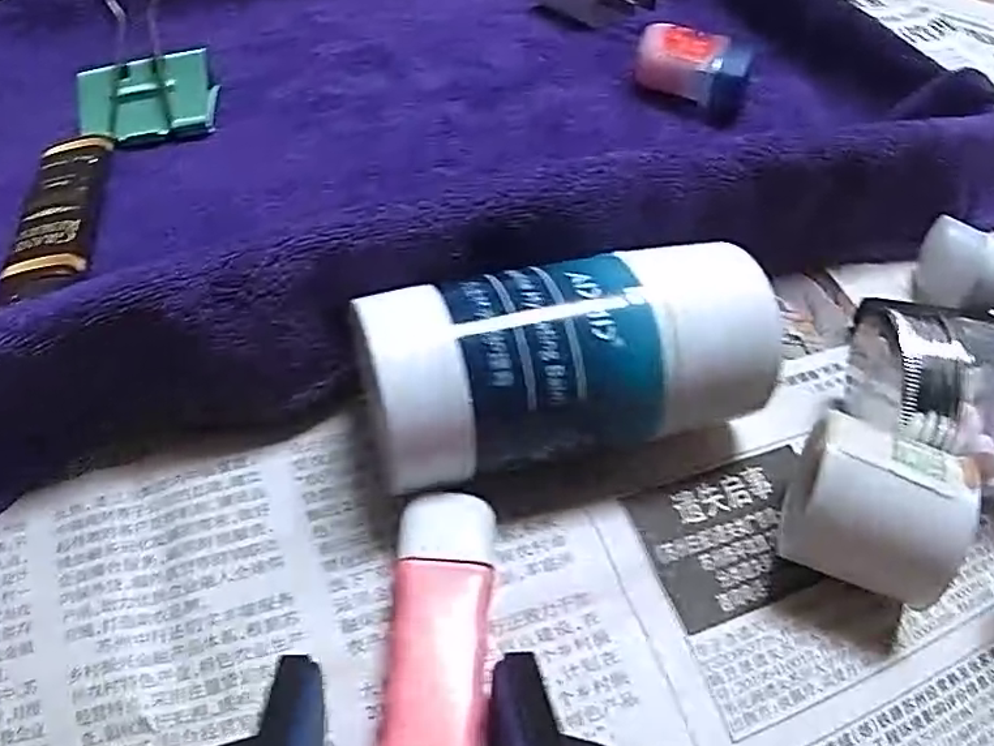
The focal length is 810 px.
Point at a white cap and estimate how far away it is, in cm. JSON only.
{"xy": [441, 528], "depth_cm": 13.2}
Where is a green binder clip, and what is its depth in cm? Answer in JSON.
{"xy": [151, 98], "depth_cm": 21.3}
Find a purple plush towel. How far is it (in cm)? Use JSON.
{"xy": [412, 128], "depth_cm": 21.4}
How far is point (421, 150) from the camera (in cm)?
20.8
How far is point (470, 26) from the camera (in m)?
0.26
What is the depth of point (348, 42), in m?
0.25
